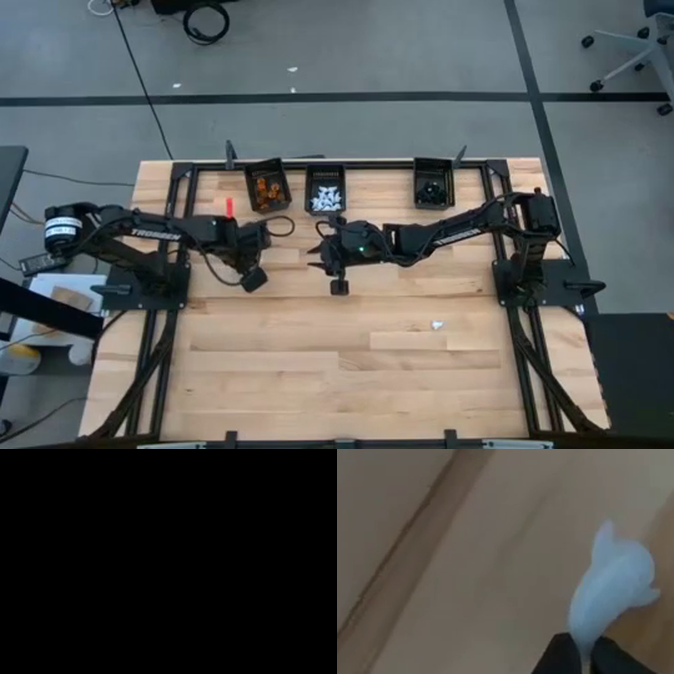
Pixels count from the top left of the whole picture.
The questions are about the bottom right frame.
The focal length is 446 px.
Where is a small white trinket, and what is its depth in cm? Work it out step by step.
Location: (610, 592)
Edges: (569, 607), (648, 547)
Apparent size = sqrt((648 - 569)^2 + (607 - 547)^2) = 99 px
Real size: about 2.5 cm
Depth = focal length * real size / apparent size = 446 * 2.5 / 99 = 11.3 cm
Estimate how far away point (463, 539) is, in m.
0.111
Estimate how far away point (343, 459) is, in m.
0.108
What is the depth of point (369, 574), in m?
0.112
